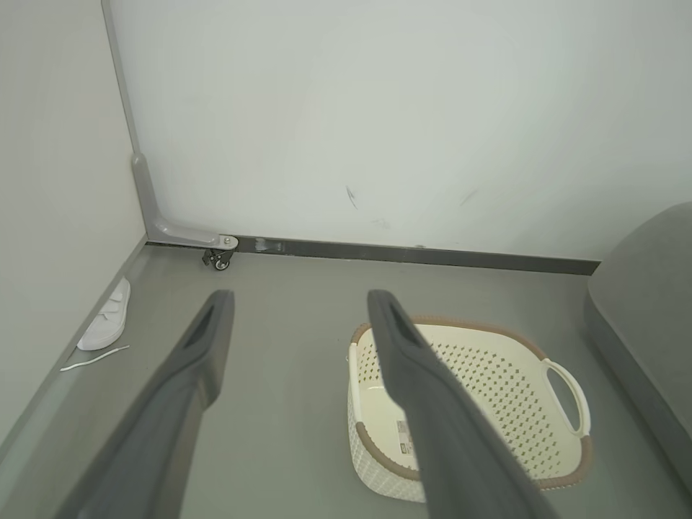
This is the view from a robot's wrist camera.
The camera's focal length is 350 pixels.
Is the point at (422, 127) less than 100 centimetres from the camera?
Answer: yep
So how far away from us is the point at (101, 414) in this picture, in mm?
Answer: 512 millimetres
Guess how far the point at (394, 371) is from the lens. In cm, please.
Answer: 9.1 centimetres
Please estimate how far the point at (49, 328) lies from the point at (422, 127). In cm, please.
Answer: 71.3 centimetres
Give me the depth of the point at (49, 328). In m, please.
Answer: 0.456 metres
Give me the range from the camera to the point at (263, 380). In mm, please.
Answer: 604 millimetres
